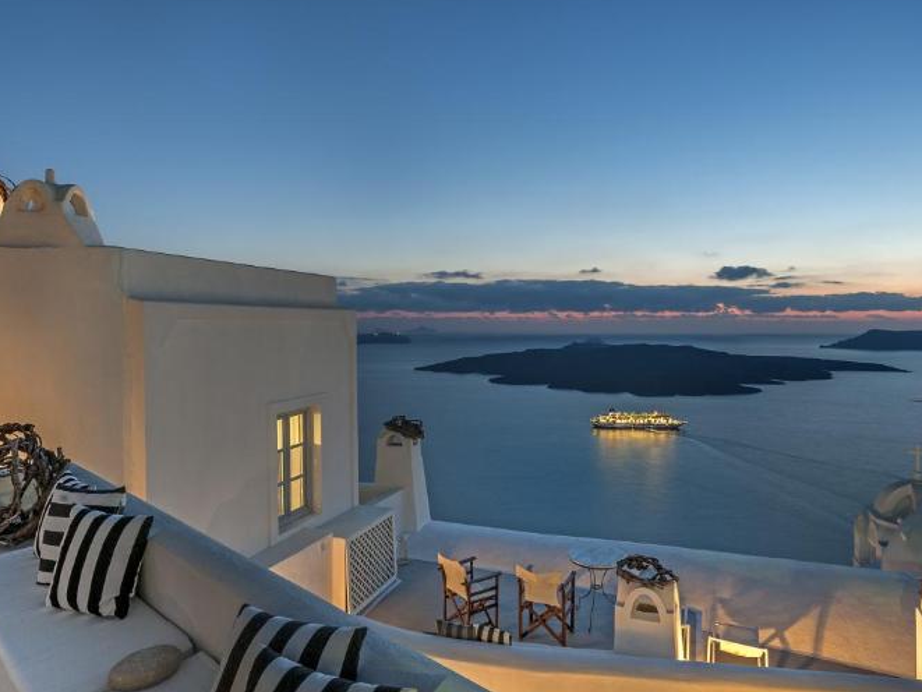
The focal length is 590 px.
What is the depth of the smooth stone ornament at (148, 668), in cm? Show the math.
Endpoints: (106, 680), (188, 654)
Physical size ≈ 27.5 cm
Size in the image = √((188 − 106)² + (680 − 654)²) = 86 px
Distance = focal length × physical size ÷ size in the image = 590 × 27.5 ÷ 86 = 188.7 cm
